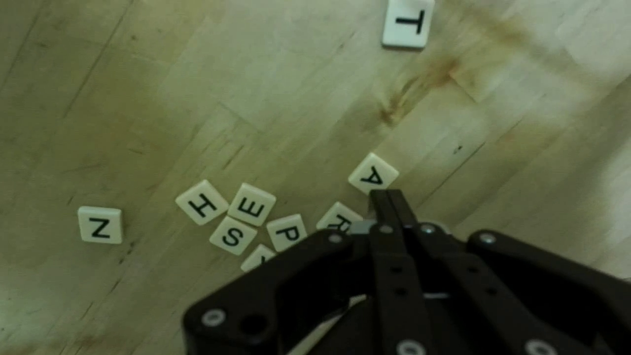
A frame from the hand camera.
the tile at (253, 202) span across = 1.9 cm
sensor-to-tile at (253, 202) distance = 18.0 cm
